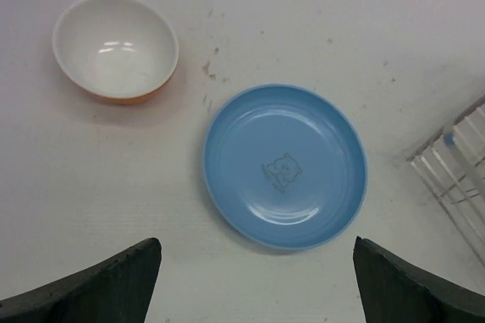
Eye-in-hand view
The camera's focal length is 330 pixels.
Which way should the cream-white round dish near (115, 46) slide to reach the farther side edge of the photo, right or left?
right
Splitting the image down the middle, would the right piece hold less or more of the cream-white round dish near (115, 46) than the left piece?
less
